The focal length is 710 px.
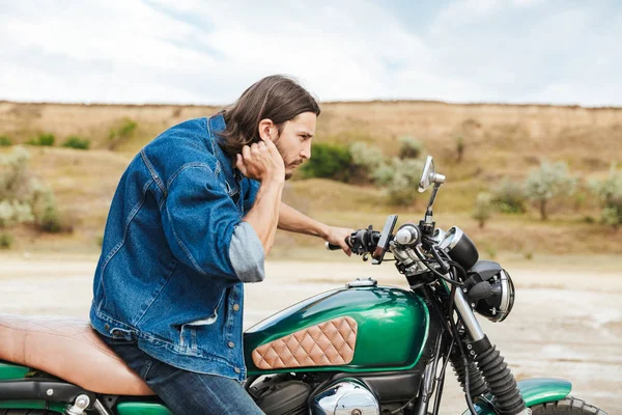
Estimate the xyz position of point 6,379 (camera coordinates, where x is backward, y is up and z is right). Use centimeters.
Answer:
(-231, -56, -99)

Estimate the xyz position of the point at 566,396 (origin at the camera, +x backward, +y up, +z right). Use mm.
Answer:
(-2844, -762, 1030)

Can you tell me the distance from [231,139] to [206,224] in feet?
1.30

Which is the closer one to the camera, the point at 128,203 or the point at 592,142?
the point at 128,203

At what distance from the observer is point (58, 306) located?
35.4 feet

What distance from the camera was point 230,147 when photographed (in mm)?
2404

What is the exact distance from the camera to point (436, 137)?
63.8 metres

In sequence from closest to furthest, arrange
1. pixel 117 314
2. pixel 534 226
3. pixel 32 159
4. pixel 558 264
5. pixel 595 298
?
pixel 117 314 < pixel 595 298 < pixel 558 264 < pixel 534 226 < pixel 32 159

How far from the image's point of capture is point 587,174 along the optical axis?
54.2 m

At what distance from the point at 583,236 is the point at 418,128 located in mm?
28745

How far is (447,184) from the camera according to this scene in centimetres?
5166

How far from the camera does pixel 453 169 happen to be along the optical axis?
2270 inches

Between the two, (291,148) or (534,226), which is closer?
(291,148)

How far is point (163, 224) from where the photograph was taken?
7.20ft

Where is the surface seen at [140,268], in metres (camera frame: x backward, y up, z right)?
(-2.27, -0.19, -0.55)

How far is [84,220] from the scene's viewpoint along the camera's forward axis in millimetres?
40094

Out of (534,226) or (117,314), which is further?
(534,226)

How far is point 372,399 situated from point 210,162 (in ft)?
3.26

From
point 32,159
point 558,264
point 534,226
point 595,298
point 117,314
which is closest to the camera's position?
point 117,314

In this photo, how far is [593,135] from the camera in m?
61.1

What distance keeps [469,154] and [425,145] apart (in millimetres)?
4285

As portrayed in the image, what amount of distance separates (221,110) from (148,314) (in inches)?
31.3

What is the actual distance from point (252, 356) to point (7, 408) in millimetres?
822
